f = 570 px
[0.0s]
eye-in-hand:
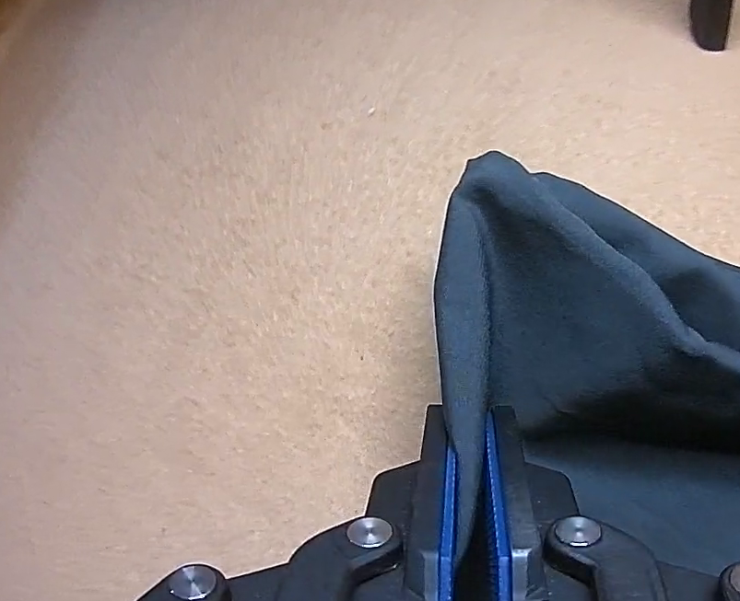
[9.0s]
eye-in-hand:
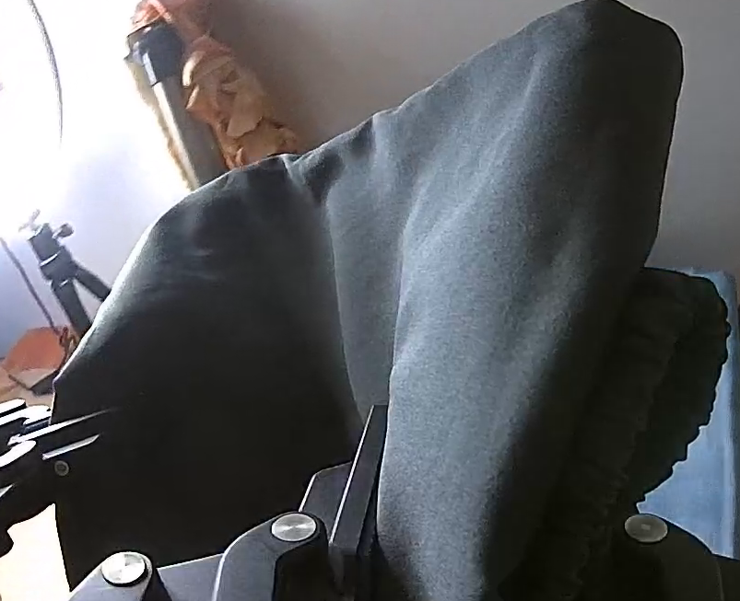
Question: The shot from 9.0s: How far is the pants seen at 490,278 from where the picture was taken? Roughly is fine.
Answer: about 0.09 m

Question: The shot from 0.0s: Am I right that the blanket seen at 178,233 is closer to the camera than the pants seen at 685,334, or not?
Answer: no

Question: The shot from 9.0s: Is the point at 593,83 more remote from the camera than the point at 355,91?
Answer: no

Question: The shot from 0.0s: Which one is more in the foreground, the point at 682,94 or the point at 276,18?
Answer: the point at 682,94

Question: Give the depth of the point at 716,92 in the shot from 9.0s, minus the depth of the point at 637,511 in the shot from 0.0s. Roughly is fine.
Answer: 0.14 m

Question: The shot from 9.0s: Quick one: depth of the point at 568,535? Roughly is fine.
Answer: about 0.07 m

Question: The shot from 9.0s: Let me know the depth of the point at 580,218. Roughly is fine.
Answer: about 0.08 m

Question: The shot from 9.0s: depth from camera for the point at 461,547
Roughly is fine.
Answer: about 0.07 m

